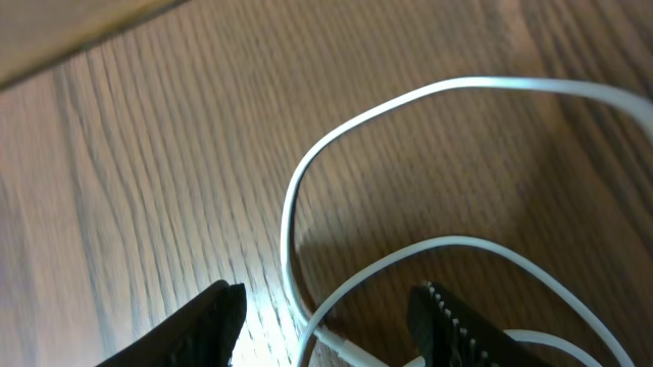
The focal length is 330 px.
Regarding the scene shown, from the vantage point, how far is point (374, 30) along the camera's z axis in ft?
0.454

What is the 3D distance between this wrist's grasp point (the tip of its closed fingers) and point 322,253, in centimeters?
3.2

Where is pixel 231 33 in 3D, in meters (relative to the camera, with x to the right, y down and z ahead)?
(-0.045, -0.069, 0.151)

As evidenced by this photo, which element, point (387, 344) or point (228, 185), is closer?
point (387, 344)

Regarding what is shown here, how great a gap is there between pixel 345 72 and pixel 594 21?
95mm

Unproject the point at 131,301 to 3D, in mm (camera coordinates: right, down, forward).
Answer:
(-83, 49, 137)

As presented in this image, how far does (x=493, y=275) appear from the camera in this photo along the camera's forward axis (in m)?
0.114

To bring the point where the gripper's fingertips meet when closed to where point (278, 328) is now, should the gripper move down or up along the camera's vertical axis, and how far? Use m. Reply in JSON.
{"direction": "down", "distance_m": 0.021}

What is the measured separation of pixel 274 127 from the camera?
13.8 cm

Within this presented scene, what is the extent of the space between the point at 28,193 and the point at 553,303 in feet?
0.740

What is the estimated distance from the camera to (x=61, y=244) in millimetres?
147

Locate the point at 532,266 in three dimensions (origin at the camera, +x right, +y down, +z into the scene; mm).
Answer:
(69, 28, 112)

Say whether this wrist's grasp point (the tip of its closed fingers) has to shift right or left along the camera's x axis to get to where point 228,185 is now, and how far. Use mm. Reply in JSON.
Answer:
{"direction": "left", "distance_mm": 41}

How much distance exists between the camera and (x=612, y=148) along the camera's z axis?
115mm

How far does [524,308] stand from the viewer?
0.111 m

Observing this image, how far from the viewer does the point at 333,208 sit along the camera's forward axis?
0.421 feet

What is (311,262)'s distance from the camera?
0.126 m

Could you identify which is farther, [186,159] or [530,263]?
[186,159]

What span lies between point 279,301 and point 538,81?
12.7 cm

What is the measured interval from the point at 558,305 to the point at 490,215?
0.117 feet

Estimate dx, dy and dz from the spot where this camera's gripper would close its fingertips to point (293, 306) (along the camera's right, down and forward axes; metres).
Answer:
(-0.012, 0.012, 0.029)

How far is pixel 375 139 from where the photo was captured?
130mm

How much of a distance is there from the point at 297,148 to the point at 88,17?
124mm

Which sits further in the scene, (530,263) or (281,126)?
(281,126)

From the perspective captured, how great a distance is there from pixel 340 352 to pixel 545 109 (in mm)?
116
